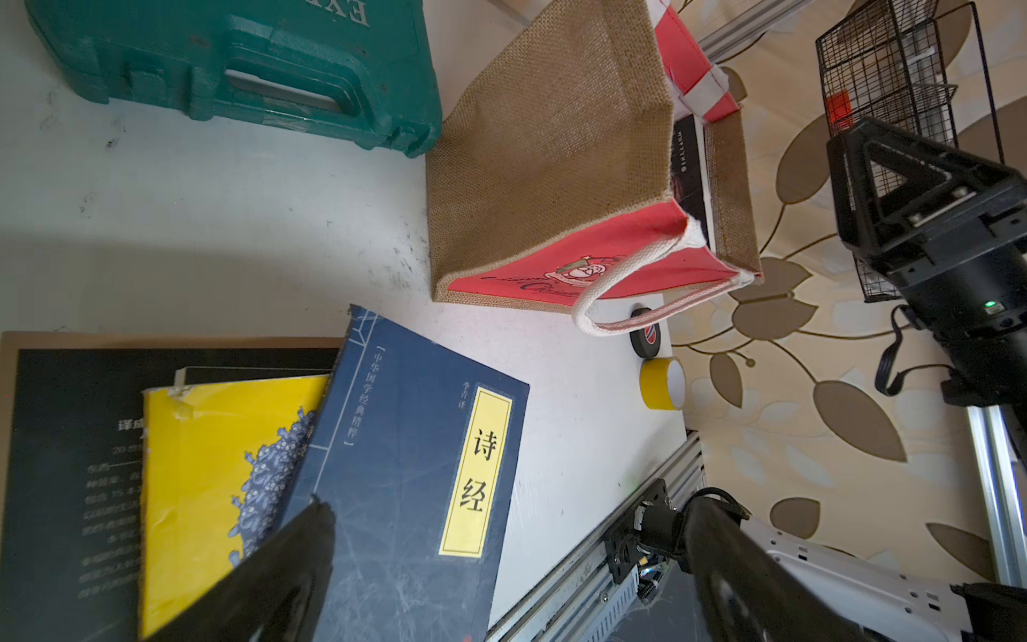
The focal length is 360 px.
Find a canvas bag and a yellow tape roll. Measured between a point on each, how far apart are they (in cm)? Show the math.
Canvas bag: pixel (558, 223), depth: about 27.0 cm
Yellow tape roll: pixel (661, 380), depth: about 62.2 cm
Gap across the image: about 27.9 cm
Depth gap = 62.2 - 27.0 = 35.2 cm
Distance = sqrt(gap across the image^2 + depth gap^2) = sqrt(27.9^2 + 35.2^2) = 44.9 cm
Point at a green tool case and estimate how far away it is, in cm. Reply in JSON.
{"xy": [322, 68], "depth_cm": 27.6}
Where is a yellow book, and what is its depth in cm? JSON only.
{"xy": [226, 433], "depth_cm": 14.9}
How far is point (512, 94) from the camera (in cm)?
31.3
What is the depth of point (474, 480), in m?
0.219
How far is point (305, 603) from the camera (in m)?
0.083
